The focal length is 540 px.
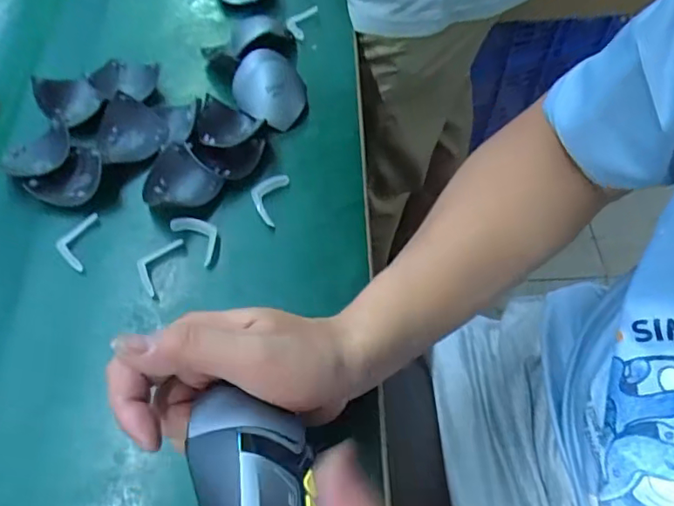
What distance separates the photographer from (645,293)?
0.316m

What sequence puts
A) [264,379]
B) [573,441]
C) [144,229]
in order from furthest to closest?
[144,229] > [573,441] > [264,379]

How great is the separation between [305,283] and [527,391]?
0.659 feet

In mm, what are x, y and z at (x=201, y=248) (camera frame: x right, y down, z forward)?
(-102, -4, 408)

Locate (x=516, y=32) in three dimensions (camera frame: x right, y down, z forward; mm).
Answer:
(313, -383, 937)

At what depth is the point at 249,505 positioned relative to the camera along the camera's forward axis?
0.752ft

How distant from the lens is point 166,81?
0.498 metres

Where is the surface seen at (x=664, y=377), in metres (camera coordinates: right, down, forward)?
(0.189, 0.072, 0.311)

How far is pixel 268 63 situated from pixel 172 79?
10.0 centimetres

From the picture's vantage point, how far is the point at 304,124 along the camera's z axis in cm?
45.9

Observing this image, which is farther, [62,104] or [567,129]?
[62,104]

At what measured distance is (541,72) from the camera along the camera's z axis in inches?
41.81

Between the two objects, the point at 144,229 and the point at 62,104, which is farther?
the point at 62,104

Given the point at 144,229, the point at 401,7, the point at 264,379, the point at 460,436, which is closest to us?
the point at 264,379

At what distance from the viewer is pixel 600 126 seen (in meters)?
0.306

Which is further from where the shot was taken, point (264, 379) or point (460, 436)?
point (460, 436)

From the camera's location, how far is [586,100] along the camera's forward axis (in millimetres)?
314

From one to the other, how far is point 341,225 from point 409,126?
26.8cm

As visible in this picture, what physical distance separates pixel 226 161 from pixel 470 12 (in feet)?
0.910

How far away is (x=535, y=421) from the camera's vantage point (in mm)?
426

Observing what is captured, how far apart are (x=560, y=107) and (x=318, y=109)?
212 mm

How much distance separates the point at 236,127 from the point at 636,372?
35.1 cm

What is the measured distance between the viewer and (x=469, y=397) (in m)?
0.458
